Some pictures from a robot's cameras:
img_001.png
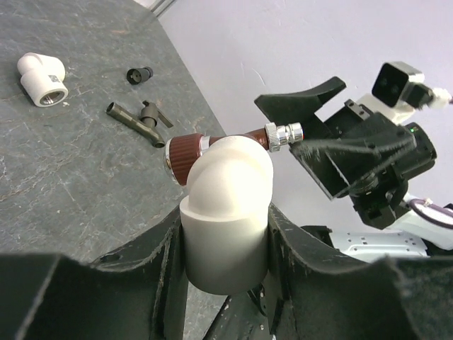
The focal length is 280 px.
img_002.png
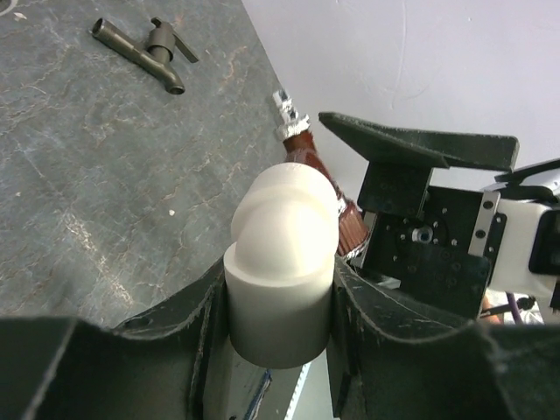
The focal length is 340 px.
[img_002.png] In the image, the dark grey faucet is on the left.
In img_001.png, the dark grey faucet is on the left.
